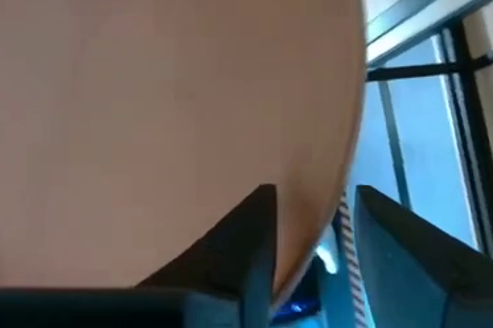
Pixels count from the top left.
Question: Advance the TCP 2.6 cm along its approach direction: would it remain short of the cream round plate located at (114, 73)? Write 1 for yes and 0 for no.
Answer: 1

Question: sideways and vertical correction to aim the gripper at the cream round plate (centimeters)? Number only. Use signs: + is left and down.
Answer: 6.6, -2.5

